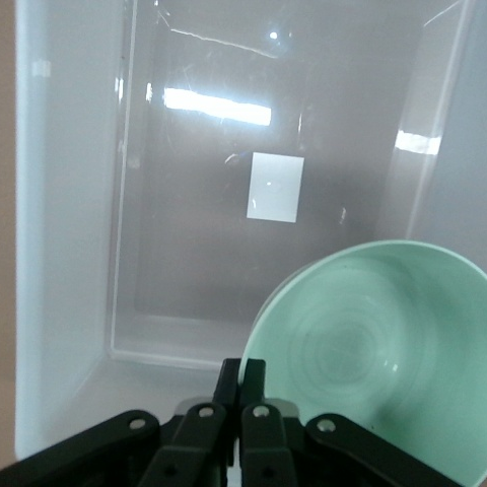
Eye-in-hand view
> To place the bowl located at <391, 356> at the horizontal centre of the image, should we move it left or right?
Left
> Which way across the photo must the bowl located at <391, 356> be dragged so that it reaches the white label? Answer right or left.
Left
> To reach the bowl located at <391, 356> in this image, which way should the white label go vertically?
Down
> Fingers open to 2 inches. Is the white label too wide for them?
No
